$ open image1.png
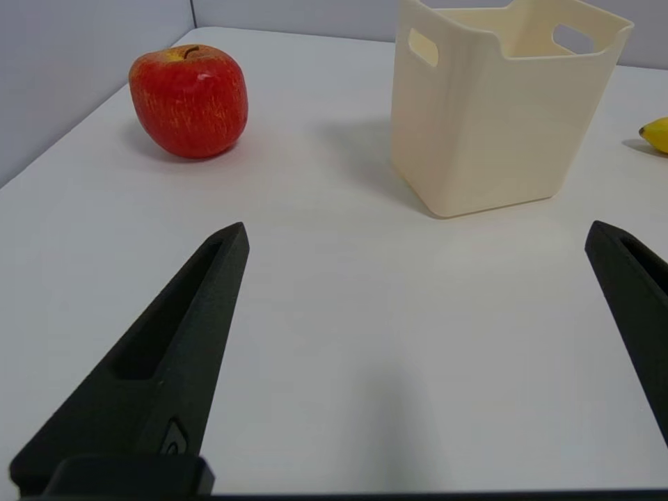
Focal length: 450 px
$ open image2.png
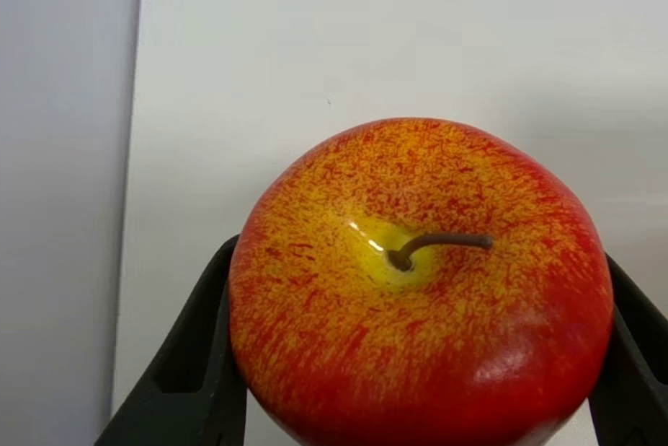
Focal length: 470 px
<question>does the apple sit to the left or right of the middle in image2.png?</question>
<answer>right</answer>
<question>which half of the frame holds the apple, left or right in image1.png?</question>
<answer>left</answer>
